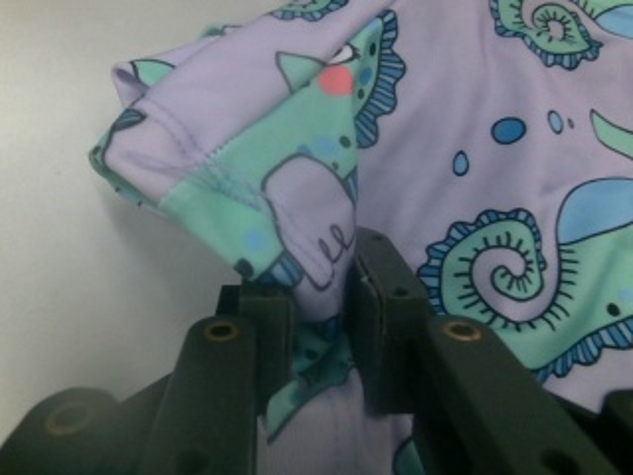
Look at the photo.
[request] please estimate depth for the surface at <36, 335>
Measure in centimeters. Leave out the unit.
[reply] 9.9
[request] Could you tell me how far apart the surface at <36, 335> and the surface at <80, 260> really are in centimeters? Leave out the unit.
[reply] 2.1
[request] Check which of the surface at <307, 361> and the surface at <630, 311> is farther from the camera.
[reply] surface at <630, 311>
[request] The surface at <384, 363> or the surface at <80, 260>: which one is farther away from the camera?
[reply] surface at <80, 260>
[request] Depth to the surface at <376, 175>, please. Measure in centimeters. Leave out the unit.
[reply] 9.6
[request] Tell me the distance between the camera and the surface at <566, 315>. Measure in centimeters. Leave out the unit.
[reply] 10.2
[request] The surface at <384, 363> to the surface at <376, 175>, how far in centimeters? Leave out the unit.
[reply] 4.1
